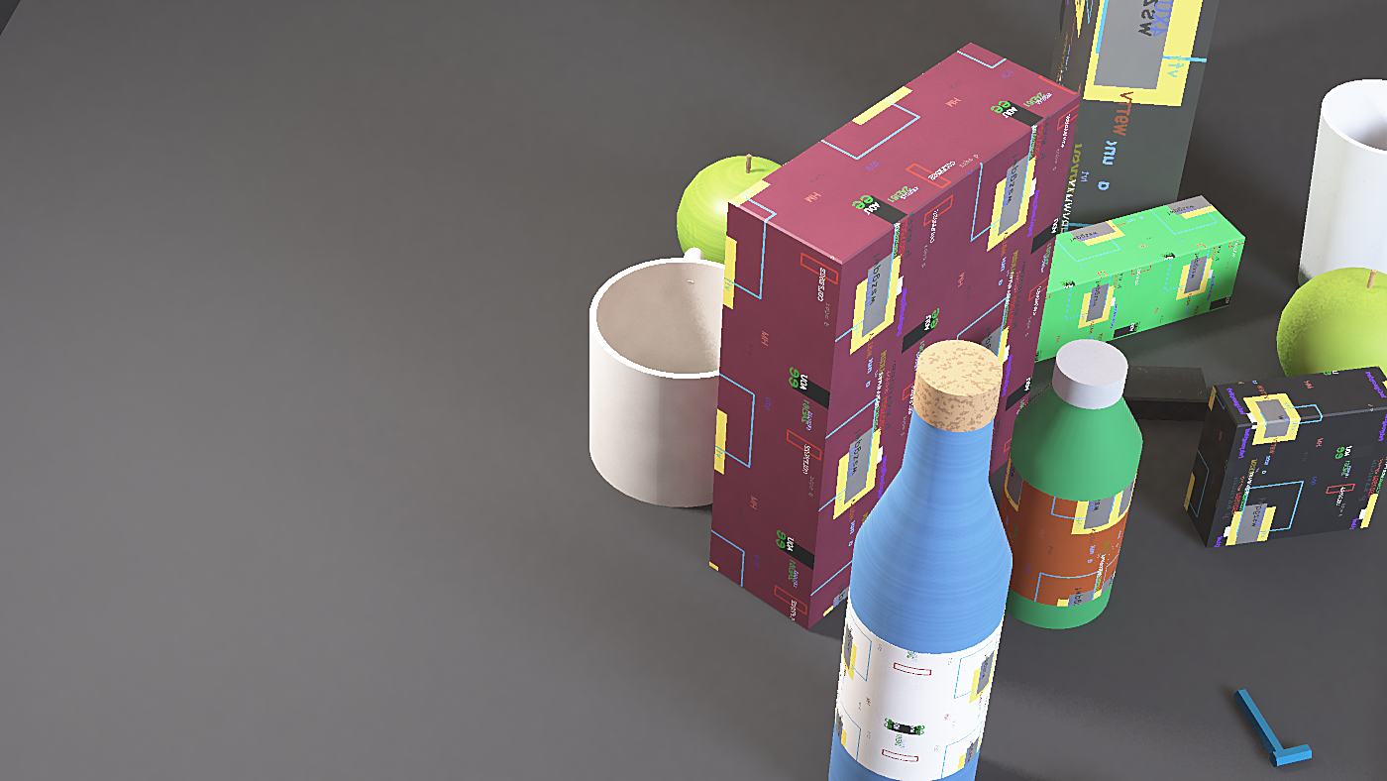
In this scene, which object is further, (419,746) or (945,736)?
(419,746)

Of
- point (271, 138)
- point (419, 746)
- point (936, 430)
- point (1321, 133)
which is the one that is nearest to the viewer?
point (936, 430)

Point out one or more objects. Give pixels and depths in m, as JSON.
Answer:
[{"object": "box", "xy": [865, 301], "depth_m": 0.903}, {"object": "hex key", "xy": [1267, 734], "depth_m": 0.966}]

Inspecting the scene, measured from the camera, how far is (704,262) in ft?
3.537

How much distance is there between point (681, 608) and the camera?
1019mm

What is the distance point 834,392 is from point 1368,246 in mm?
382

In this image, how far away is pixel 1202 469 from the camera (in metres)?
1.051

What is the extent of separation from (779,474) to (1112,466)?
5.54 inches

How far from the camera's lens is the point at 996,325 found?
1.012 meters

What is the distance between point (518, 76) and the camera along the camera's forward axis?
52.60 inches

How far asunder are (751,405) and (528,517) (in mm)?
153

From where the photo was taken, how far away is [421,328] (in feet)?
3.805

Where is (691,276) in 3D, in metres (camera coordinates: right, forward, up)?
(-0.001, 1.083, 0.055)

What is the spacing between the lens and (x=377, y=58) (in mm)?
1346

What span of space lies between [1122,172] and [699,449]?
294mm

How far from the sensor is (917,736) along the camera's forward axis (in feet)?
2.885

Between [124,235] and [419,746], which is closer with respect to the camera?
[419,746]

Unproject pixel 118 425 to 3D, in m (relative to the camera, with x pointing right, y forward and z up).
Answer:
(-0.279, 1.098, -0.017)
